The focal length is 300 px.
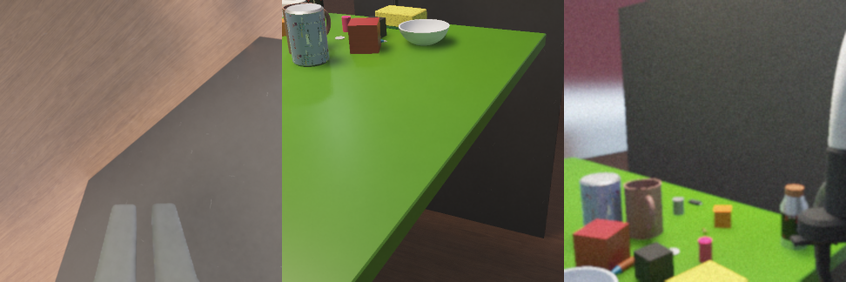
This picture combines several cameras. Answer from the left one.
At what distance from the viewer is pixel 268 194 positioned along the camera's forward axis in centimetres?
38.8

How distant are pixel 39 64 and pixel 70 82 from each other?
105 millimetres

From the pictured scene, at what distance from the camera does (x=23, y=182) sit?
41.89 inches

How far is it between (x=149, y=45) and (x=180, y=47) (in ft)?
0.293

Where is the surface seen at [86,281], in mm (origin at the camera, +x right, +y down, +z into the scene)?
(-103, 262, 556)

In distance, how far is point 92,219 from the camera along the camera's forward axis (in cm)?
75.9

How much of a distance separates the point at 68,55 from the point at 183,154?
48.8 centimetres

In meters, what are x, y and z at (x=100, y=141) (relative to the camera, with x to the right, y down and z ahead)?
(-0.137, 0.001, 1.005)

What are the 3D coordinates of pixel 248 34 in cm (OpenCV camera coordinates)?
(31.7, -31.5, 87.8)

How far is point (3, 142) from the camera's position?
1.007m

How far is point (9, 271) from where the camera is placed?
1220mm

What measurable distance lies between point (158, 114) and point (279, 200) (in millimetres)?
634

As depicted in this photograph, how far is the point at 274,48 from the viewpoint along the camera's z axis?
0.733m

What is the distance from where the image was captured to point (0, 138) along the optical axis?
1001 millimetres

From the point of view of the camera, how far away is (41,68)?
0.914 meters

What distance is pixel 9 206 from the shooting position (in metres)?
1.102

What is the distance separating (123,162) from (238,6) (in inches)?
22.29
